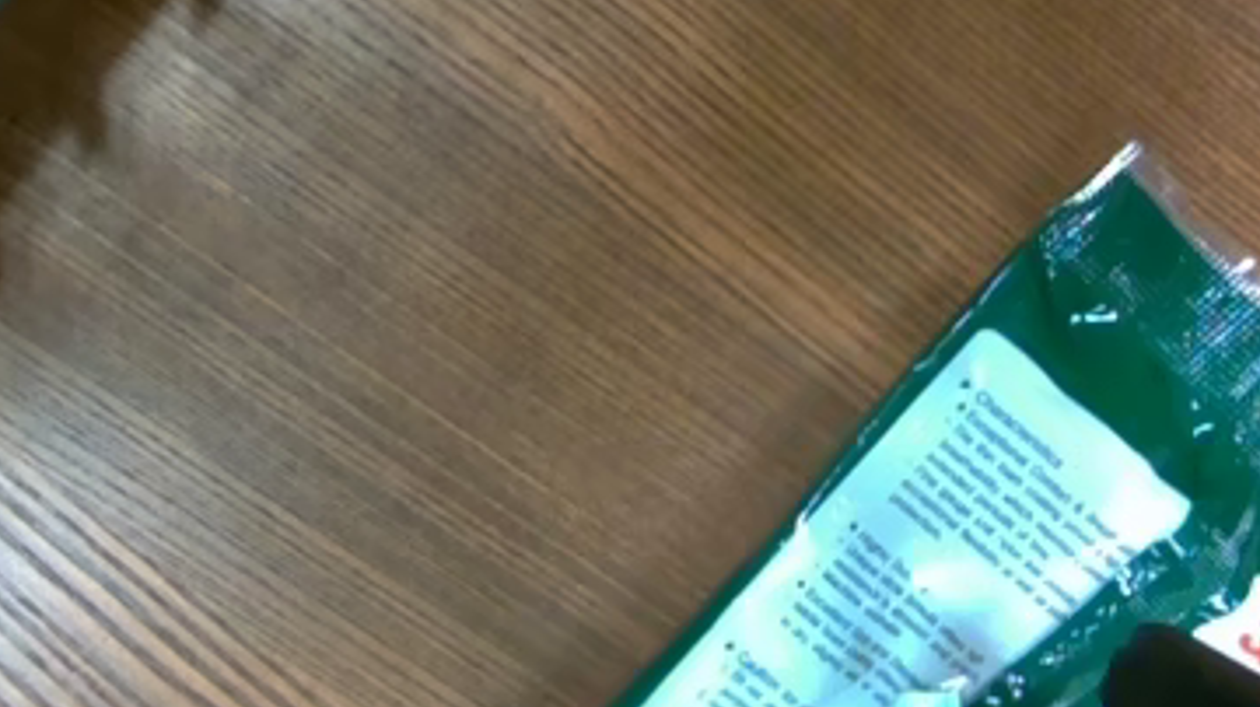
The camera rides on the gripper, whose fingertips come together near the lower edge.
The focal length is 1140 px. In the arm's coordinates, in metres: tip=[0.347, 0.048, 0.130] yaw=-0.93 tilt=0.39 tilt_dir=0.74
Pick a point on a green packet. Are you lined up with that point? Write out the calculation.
Green packet: at (1125, 467)
Going straight down, the gripper lands at: (549, 412)
Gap right in the image ≈ 0.112 m
Gap up in the image ≈ -0.006 m
Image right, in the arm's axes = (cos(yaw), sin(yaw)) = (cos(-0.93), sin(-0.93)) = (0.598, -0.802)
Image up, in the arm's axes = (-sin(yaw), cos(yaw)) = (0.802, 0.598)
Move = gap right × image right + gap up × image up = 0.112 × (0.598, -0.802) + (-0.006) × (0.802, 0.598) = (0.062, -0.093) m
New position = tip + move = (0.347, 0.048) + (0.062, -0.093) = (0.409, -0.045) m
Distance to move = √(0.062² + (-0.093)²) = 0.112 m
Lined up (within 0.02 m)? 0.112 ≥ 0.02, so no
